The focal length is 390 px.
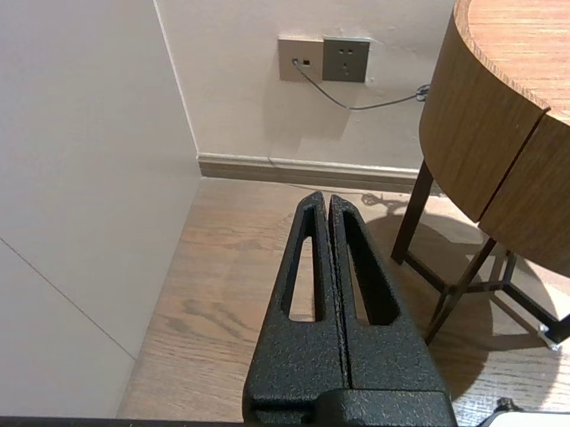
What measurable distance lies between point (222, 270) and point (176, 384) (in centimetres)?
28.0

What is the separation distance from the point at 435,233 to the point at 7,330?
0.912 metres

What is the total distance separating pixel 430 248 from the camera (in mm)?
981

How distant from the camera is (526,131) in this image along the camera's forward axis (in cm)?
31.8

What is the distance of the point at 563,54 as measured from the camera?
0.330 m

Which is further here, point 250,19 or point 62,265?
point 250,19

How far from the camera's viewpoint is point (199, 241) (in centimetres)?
103.8

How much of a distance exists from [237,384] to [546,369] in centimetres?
62.1

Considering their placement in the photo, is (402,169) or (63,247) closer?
(63,247)

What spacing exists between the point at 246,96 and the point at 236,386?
2.047 feet

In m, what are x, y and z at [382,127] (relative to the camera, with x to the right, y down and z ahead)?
(0.230, -0.204, 0.924)

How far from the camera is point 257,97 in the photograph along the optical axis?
2.888 ft

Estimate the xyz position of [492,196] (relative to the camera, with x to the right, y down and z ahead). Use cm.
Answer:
(20.9, -1.7, 38.9)

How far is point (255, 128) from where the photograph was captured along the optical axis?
0.952m

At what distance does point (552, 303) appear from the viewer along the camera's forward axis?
841 mm

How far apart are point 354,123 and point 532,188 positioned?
61.1 cm

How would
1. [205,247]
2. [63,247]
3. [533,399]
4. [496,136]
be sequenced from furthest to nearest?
[205,247]
[533,399]
[63,247]
[496,136]

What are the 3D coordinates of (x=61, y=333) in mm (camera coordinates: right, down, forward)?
(-284, 152, 498)

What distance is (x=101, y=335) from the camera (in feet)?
2.008

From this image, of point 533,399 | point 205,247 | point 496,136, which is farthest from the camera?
point 205,247

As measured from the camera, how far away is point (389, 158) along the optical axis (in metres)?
0.998

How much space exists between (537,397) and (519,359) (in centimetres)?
7.3
